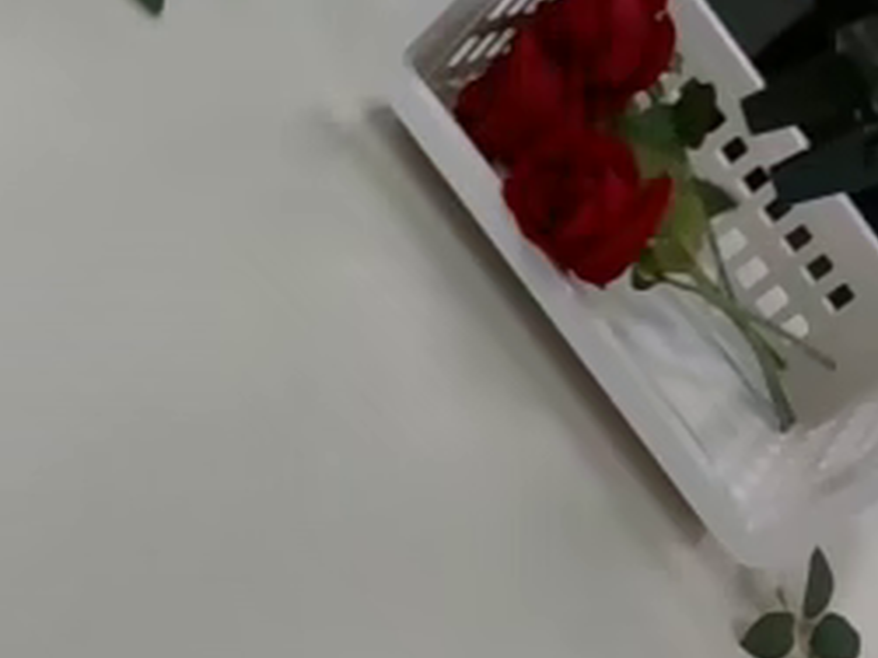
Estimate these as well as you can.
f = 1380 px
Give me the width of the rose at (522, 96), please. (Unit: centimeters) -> 6.1
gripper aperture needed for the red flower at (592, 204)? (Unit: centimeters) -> 8.2
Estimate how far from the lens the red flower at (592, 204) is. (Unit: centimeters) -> 73.9
